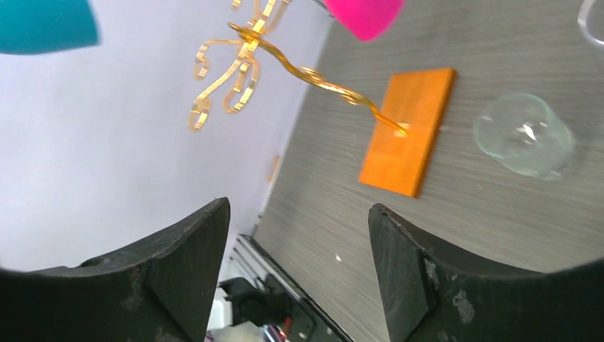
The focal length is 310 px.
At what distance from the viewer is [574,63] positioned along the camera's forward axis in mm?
369

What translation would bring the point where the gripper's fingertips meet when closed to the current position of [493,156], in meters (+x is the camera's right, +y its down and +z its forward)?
(0.193, -0.032, 0.157)

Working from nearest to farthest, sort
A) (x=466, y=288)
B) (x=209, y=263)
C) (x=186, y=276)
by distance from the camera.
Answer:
(x=466, y=288) → (x=186, y=276) → (x=209, y=263)

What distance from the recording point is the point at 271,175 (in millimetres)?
926

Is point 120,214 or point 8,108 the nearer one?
point 8,108

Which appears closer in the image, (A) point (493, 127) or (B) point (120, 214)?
(A) point (493, 127)

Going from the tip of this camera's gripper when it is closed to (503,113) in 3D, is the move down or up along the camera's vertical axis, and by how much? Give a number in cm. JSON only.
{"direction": "up", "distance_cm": 7.9}

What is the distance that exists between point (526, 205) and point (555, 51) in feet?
0.660

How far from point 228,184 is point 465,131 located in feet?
2.028

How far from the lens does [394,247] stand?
10.7 cm

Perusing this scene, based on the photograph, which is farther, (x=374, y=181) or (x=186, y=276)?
(x=374, y=181)

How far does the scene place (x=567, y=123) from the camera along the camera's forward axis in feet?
1.176

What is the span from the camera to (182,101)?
748mm

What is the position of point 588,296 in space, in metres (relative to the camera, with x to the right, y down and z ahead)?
(0.037, 0.016, 0.039)

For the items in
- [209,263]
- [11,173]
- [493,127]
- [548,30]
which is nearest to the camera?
[209,263]

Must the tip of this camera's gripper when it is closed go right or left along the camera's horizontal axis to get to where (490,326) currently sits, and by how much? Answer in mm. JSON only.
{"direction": "right", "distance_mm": 39}

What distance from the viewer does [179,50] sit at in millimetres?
718

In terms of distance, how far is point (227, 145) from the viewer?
83.8cm

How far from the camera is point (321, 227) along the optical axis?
2.119ft

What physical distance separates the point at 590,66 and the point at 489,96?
0.108m

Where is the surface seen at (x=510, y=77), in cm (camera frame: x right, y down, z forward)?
(28.7, -13.1, 42.3)

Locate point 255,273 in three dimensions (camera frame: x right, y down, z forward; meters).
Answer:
(-0.125, 0.262, 0.791)

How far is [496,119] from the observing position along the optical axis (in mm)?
332

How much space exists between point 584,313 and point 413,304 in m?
0.055

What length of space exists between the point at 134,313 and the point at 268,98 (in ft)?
2.769

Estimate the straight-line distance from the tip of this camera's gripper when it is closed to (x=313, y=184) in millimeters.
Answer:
555

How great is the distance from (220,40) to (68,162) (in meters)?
0.440
